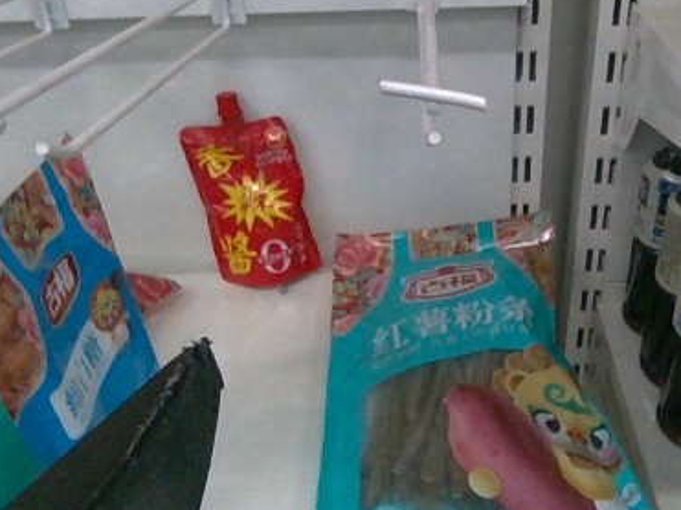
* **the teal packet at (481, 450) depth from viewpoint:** 44.1cm.
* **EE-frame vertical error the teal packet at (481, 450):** 27.9cm down.
